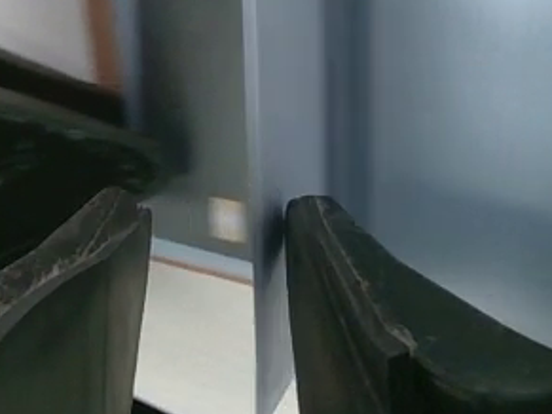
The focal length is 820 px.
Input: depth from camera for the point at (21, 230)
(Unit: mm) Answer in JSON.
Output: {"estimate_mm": 186}
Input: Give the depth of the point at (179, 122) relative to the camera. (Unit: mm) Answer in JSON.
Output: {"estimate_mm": 209}
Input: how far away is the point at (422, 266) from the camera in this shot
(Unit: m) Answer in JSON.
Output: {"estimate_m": 0.195}
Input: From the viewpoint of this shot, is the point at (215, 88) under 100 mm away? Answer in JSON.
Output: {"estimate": false}
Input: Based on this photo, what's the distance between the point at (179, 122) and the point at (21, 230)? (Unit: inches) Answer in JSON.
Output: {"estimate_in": 1.9}
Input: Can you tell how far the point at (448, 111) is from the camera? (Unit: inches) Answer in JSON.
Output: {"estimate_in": 7.0}
